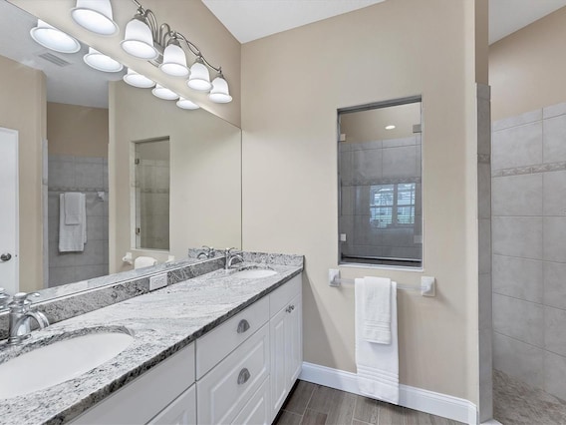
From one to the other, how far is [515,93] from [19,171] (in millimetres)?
3164

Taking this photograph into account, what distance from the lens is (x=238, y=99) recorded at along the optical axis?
2351mm

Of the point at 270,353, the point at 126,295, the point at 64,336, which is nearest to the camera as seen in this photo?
the point at 64,336

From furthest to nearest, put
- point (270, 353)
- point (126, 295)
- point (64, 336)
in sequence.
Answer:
point (270, 353) > point (126, 295) > point (64, 336)

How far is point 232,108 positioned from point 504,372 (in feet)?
9.99

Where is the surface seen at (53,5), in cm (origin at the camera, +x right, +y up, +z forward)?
(-92, 83, 111)

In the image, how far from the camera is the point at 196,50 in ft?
6.21

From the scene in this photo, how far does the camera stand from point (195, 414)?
964 millimetres

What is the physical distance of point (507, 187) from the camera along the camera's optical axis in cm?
226

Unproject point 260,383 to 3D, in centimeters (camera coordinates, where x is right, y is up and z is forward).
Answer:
(-11, -87, 142)

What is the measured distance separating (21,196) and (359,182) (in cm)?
190

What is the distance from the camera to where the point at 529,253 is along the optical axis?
2.13 meters

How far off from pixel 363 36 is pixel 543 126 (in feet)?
4.81

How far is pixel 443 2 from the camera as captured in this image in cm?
177

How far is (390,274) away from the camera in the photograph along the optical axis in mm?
1898

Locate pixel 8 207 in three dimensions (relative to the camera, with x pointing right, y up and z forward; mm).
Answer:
(-975, 19, 974)

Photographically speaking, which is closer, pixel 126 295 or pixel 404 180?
pixel 126 295

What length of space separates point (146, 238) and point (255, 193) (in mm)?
958

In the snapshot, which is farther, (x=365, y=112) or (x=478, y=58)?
(x=365, y=112)

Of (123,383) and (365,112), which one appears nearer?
(123,383)

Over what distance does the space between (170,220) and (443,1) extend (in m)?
2.23

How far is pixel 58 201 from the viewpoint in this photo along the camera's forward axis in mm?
1128

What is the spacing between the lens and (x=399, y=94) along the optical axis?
1.89 metres
